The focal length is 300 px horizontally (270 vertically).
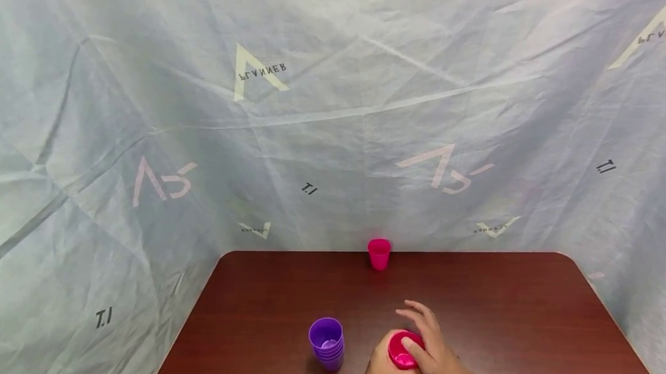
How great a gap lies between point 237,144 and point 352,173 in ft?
0.763

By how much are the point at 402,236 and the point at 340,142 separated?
358 millimetres

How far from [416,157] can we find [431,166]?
43 millimetres

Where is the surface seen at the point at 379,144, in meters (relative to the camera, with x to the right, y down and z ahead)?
(0.085, -0.087, 0.546)

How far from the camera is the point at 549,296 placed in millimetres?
702

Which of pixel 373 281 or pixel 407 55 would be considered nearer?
pixel 407 55

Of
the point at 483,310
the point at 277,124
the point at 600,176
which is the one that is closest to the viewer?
the point at 277,124

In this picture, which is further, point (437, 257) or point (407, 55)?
point (437, 257)

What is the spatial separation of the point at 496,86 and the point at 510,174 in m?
0.234

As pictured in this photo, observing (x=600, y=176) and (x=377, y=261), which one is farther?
(x=377, y=261)

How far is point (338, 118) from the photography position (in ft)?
1.696

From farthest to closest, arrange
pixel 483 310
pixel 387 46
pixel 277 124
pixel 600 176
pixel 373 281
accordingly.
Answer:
1. pixel 373 281
2. pixel 483 310
3. pixel 600 176
4. pixel 277 124
5. pixel 387 46

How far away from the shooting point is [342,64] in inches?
17.62

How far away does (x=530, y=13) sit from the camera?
0.397 m

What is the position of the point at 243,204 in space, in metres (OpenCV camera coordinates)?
(-0.222, 0.048, 0.770)

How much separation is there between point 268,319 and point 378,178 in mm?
468

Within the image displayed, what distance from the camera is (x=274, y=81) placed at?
48.6cm

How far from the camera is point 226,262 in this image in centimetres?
92.3

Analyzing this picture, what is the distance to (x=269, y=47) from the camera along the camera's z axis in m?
0.450

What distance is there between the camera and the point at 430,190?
0.627 meters

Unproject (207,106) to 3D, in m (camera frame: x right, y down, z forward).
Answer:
(-0.222, -0.159, 0.555)

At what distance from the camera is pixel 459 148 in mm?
543

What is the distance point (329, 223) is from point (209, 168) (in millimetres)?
312
